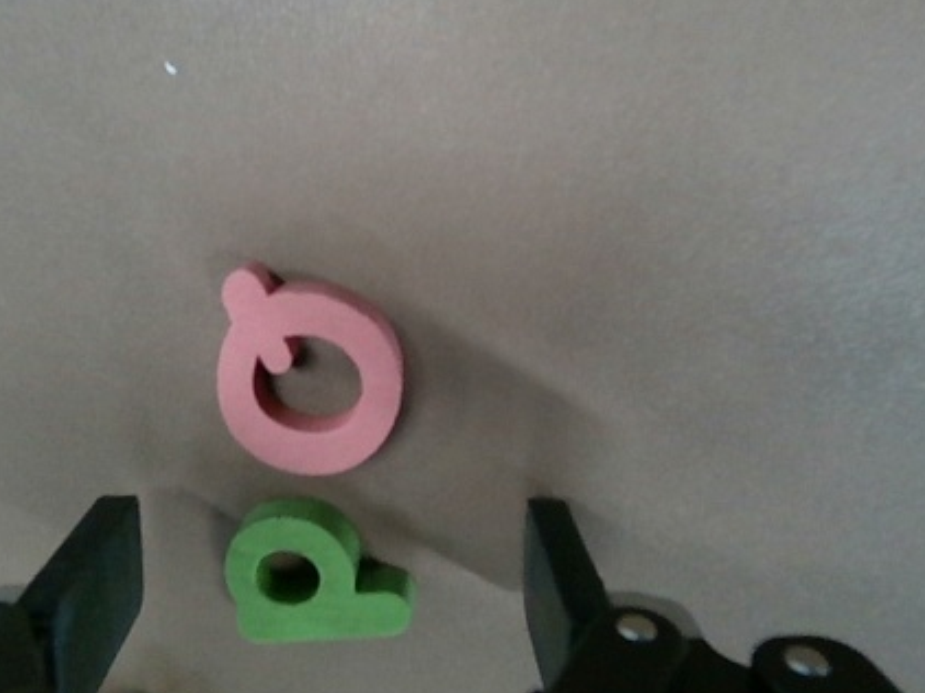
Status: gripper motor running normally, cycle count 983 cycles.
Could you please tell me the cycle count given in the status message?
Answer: The cycle count is 983 cycles.
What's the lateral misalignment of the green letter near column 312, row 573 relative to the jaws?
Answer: 3 mm left
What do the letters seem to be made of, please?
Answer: They seem to be made of foam.
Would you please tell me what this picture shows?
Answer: A pink letter Q and a green letter P lie on a plain greyish-brown surface, with dark gripper fingers at the lower edges.
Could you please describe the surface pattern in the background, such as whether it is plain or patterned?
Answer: Plain, with no bold pattern
